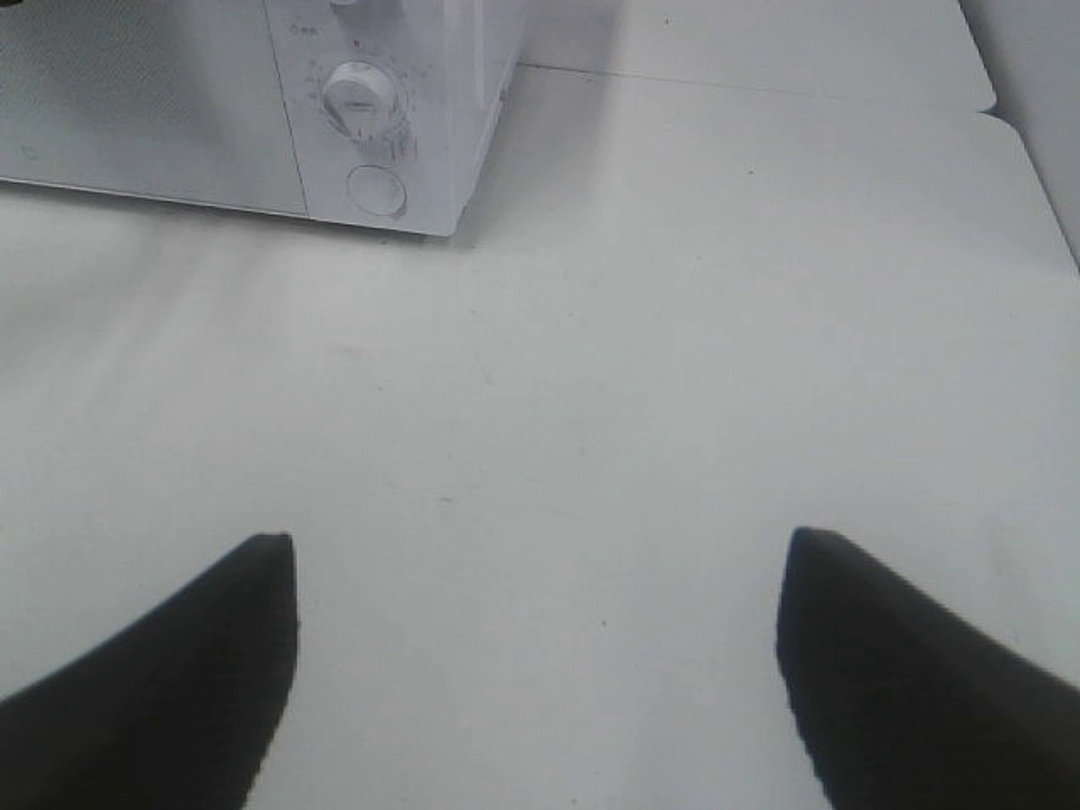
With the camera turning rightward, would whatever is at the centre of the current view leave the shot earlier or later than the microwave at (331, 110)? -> later
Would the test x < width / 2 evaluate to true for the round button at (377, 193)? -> yes
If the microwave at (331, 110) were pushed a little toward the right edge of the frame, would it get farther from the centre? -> no
